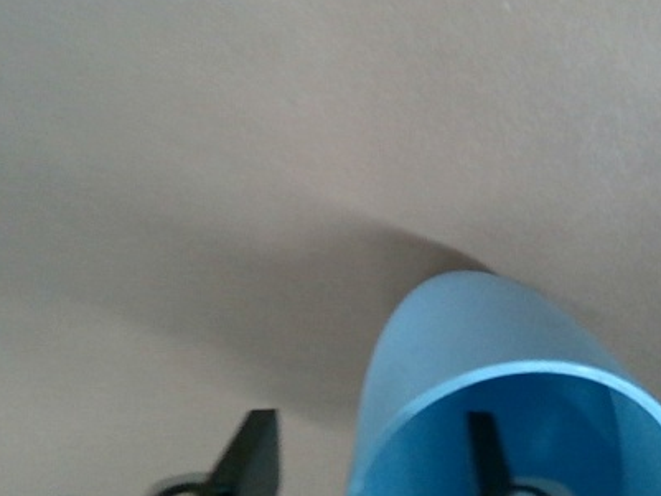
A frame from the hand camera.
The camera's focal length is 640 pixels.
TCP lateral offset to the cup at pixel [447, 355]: 1.8 cm to the right
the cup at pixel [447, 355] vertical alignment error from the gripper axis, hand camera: 4.0 cm up
